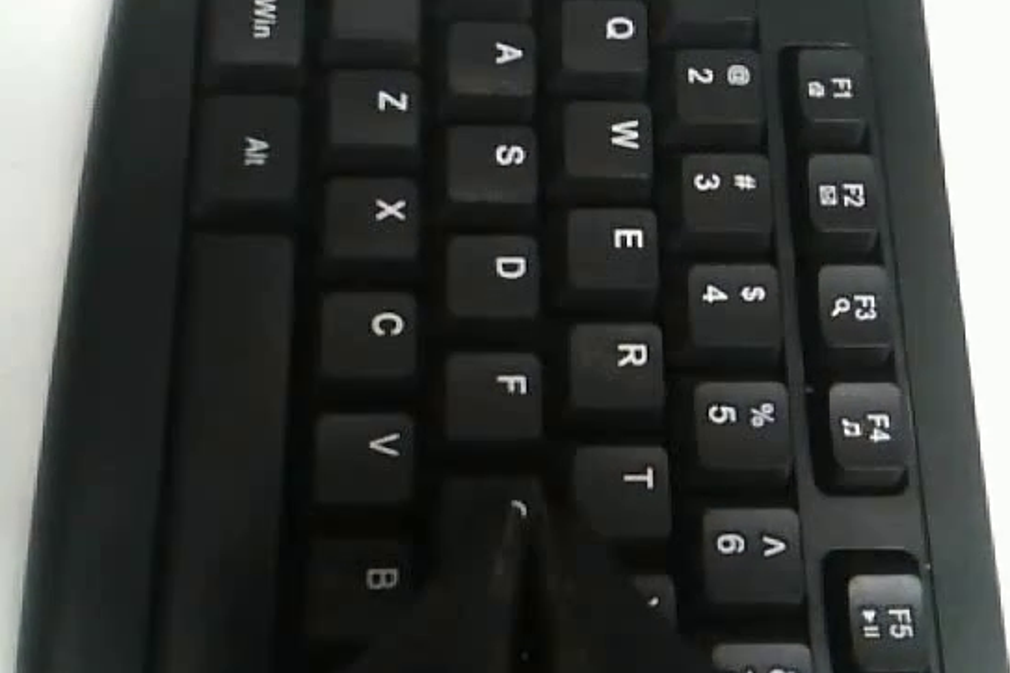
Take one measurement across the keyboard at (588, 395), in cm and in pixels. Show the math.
Physical size ~ 14.1 cm
Edge pixels: (51, 395), (970, 395)
Size in the image = 970 - 51 = 919 px
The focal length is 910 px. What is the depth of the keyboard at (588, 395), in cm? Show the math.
Distance from the camera = focal length * physical size / size in the image = 910 * 14.1 / 919 = 14.0 cm
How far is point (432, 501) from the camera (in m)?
0.13
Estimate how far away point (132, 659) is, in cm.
12.7
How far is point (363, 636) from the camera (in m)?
0.13
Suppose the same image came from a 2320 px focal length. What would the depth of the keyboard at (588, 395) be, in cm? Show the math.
Distance from the camera = focal length * physical size / size in the image = 2320 * 14.1 / 919 = 35.6 cm
